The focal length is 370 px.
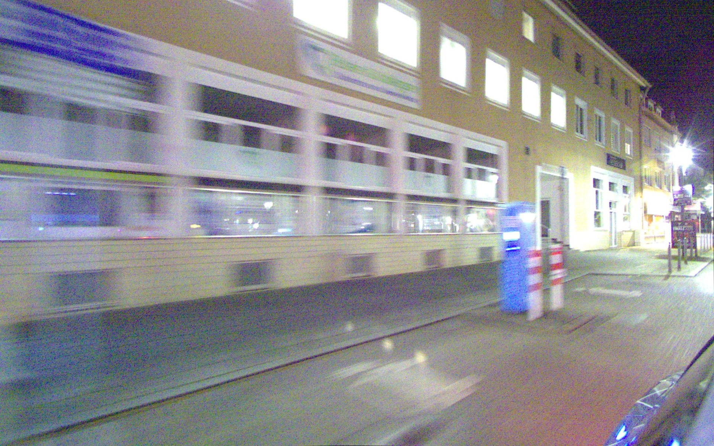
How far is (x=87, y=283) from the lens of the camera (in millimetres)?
6095

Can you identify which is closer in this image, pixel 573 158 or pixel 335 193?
pixel 335 193

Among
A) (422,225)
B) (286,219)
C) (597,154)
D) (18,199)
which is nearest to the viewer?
(18,199)

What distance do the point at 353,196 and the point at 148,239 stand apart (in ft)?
15.4

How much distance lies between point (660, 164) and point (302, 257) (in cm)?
3207

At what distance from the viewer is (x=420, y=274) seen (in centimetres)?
1016

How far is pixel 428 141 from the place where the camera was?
12.7 metres

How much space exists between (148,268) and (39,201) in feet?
6.13

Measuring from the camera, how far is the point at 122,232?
6305 millimetres

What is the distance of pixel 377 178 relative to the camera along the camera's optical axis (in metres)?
10.3

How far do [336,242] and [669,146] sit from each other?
35.1 m

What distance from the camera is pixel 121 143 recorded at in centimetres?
646

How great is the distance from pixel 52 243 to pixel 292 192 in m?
4.31

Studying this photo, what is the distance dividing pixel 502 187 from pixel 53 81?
13.9 m

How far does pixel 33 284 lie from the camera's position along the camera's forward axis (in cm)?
558

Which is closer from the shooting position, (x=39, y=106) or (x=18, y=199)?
(x=18, y=199)

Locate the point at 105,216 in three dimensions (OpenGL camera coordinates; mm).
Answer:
(-4149, 42, -6213)

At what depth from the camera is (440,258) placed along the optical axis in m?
11.8

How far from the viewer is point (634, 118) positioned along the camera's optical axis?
2433cm

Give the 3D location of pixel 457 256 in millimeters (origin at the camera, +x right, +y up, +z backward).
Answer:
(3468, -1190, -12146)

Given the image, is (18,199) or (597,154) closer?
(18,199)

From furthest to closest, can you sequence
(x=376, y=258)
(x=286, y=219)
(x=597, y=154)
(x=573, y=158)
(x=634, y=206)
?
(x=634, y=206), (x=597, y=154), (x=573, y=158), (x=376, y=258), (x=286, y=219)

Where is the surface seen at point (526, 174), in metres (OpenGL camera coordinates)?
(7.18, 1.75, -15.19)
